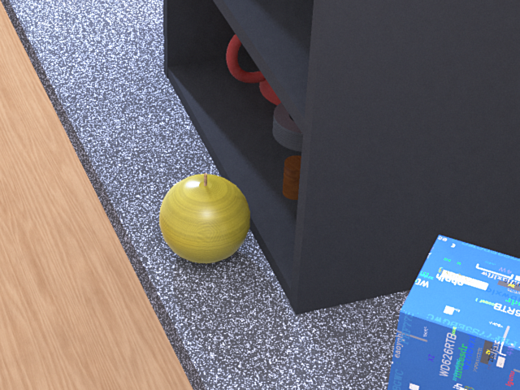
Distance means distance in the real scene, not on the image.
1. Can you measure the spot at (134, 320) to the spot at (5, 93)? Round it. Spell it out.
eighty-four centimetres
2. Depth difference? the spot at (232, 57) vs. the spot at (448, 337). Round it. Spell it out.
forty-four centimetres
3. The spot at (448, 337) and the spot at (418, 231): distance? Round it. Spell it out.
twenty-seven centimetres
